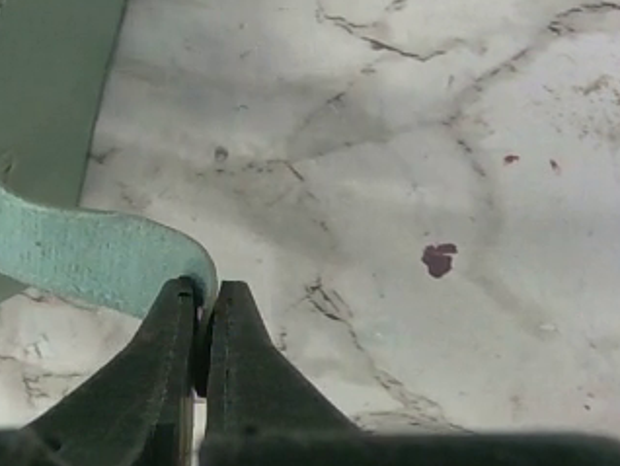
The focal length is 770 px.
Give the 3D distance separating the surface at <400, 240> and the surface at <305, 24>.
=> Roughly 5.7 cm
What's the depth to the surface at <418, 303>?
=> Roughly 19.4 cm
Quick one: depth of the surface at <400, 240>?
=> Roughly 18.9 cm
What's the distance to the surface at <209, 377> from the camera position?
=> Roughly 9.7 cm
